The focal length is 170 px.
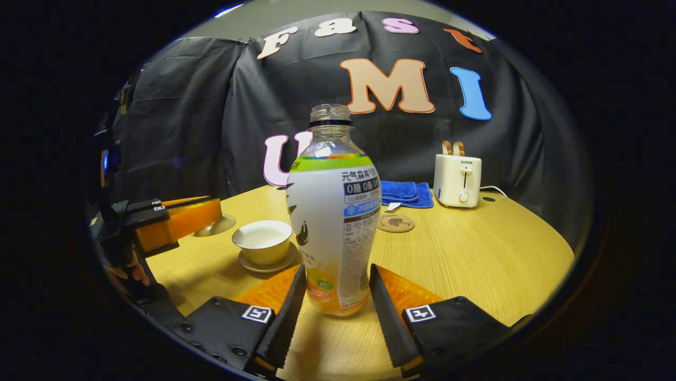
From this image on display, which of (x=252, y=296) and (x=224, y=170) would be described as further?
(x=224, y=170)

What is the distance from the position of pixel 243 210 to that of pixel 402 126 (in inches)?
27.33

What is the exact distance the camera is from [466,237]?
26.5 centimetres

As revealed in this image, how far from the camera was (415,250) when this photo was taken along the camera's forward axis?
0.838 feet

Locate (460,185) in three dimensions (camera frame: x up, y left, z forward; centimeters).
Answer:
(3.0, -33.9, 38.5)

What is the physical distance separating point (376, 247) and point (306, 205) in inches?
9.05

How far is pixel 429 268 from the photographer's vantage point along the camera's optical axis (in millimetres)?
204

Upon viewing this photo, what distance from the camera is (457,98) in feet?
1.49

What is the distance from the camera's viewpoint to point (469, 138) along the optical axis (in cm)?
50.6

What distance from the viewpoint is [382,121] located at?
611 millimetres

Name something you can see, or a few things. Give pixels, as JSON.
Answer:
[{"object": "water bottle", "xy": [332, 211]}, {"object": "teacup", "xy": [262, 242]}]

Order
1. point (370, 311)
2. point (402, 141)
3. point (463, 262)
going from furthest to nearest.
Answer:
point (402, 141) → point (463, 262) → point (370, 311)

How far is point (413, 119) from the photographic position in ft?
1.86

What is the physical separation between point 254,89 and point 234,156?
45.8 centimetres

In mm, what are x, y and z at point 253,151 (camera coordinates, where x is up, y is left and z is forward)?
(270, 468, 802)

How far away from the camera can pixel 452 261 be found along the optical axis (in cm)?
20.7

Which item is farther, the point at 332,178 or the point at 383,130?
the point at 383,130

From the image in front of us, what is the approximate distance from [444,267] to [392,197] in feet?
1.07
